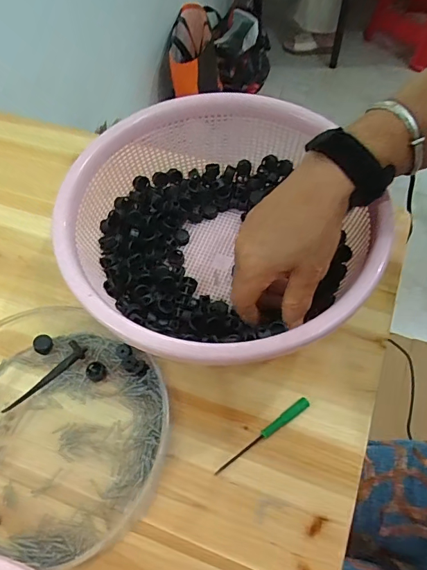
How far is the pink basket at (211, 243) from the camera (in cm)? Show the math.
Opposite edges: (51, 228), (393, 228)
True size across the line of sight: about 32.1 cm
Size in the image = 393 - 51 = 342 px
Focal length: about 430 px
Depth = focal length * true size / size in the image = 430 * 32.1 / 342 = 40.4 cm
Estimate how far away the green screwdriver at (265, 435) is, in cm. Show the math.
Opposite edges: (214, 473), (308, 400)
True size across the line of sight: about 10.1 cm
Size in the image = sqrt((308 - 214)^2 + (473 - 400)^2) = 119 px
Depth = focal length * true size / size in the image = 430 * 10.1 / 119 = 36.5 cm
